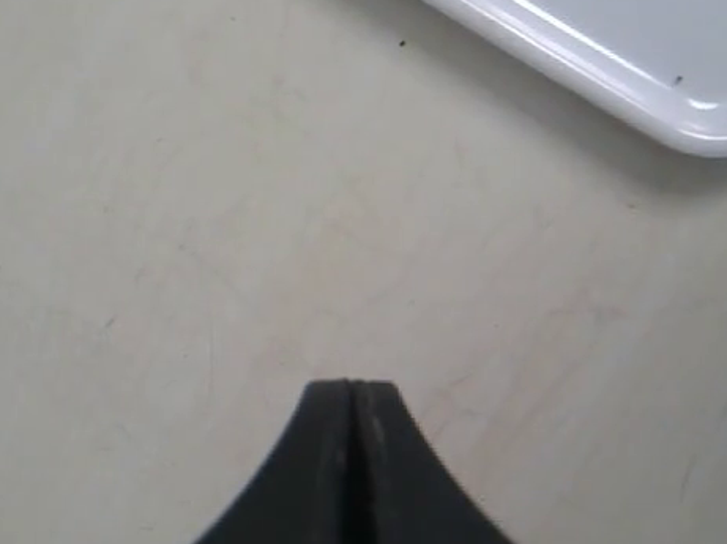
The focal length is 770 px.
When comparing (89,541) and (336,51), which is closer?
(336,51)

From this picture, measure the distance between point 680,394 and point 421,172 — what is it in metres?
0.109

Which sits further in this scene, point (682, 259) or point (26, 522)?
point (26, 522)

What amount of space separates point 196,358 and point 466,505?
0.638ft

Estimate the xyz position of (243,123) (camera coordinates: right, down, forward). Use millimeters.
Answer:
(-40, -50, 256)

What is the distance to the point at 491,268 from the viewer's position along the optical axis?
0.834 ft

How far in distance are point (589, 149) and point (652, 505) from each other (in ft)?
0.383

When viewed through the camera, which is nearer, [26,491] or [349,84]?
[349,84]

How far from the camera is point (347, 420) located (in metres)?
0.102

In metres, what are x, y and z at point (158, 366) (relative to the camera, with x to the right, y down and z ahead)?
(-0.070, 0.032, 0.268)

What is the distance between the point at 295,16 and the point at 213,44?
2.9 cm

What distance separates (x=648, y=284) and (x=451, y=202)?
6.8 centimetres

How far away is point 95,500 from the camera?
0.275 meters

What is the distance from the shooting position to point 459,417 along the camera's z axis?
0.260 m

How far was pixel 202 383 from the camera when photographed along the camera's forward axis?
0.267m

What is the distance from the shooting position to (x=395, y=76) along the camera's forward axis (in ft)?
0.822

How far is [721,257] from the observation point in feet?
0.817

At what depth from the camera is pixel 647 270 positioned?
25.1cm

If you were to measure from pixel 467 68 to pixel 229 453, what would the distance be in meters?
0.152

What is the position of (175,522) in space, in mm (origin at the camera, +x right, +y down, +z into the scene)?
(-65, 86, 273)

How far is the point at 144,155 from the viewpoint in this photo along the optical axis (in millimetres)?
260
